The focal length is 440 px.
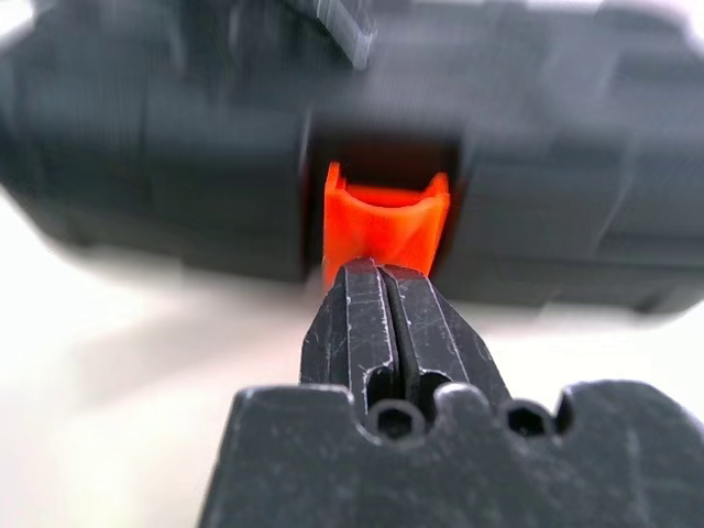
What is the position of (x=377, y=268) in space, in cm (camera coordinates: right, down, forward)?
(0.7, 0.1, 9.9)

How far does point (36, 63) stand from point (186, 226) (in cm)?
5.4

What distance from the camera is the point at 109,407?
0.387 feet

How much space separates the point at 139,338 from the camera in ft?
0.43

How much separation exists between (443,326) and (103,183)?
0.09 metres

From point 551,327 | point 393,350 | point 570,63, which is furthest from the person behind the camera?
point 551,327

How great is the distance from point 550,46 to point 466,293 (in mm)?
72

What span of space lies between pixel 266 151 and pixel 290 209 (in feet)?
0.05

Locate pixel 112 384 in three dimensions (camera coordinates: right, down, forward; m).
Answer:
(-0.067, 0.035, 0.122)

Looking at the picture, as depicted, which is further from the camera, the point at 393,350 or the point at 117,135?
the point at 117,135

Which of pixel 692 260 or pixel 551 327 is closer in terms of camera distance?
pixel 692 260

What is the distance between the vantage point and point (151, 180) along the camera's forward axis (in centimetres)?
10.2

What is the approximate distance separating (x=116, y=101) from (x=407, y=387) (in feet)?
0.30

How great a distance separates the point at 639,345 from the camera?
0.454 ft

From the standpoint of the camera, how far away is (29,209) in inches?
4.85

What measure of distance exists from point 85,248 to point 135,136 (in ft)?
0.21

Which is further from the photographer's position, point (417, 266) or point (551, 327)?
point (551, 327)

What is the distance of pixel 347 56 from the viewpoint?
109 mm

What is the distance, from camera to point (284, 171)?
0.10m

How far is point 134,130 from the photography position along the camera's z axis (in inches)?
3.88

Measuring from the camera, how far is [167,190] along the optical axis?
10.3 centimetres

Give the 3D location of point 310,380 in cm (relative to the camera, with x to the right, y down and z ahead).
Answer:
(-0.5, 1.7, 6.4)

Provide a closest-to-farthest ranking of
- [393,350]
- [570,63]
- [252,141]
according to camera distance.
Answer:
[393,350]
[252,141]
[570,63]
